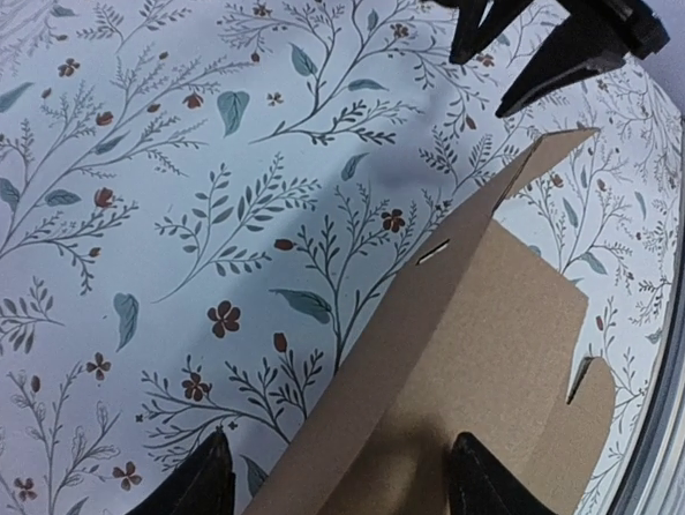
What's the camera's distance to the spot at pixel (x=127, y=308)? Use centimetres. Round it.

17 cm

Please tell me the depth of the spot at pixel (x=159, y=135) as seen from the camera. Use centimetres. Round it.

20 cm

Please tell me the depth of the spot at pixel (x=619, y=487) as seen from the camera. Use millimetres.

211 mm

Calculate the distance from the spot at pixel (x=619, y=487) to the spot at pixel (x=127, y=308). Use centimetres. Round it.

35 cm

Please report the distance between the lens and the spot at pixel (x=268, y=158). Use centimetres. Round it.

21 cm

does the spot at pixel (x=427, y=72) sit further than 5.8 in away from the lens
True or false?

true

